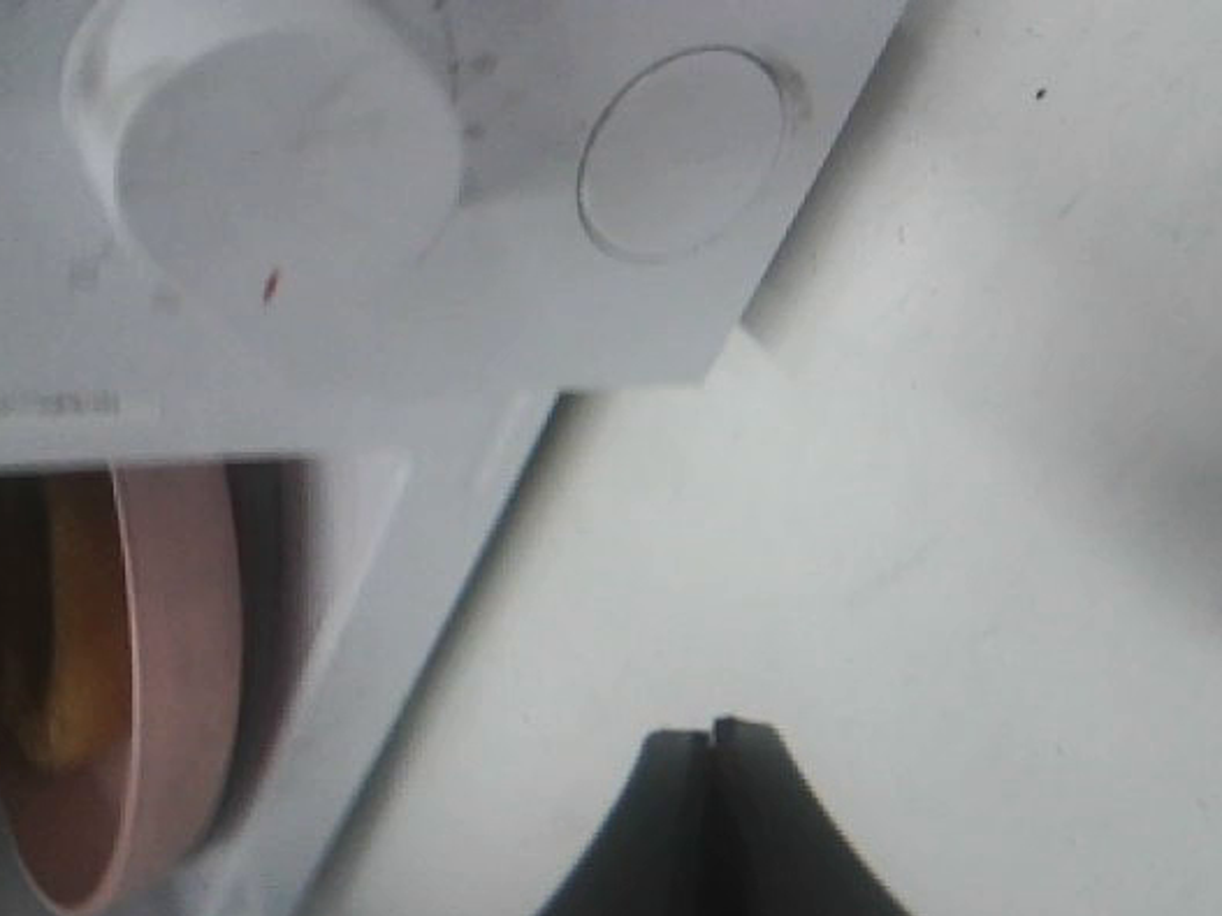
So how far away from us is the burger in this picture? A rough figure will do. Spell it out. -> Three hundred thirty-six millimetres
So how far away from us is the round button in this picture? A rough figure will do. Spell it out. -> One hundred sixty-five millimetres
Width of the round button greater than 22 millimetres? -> Yes
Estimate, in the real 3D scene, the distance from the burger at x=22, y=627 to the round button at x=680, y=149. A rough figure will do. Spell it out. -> Two hundred seventy-two millimetres
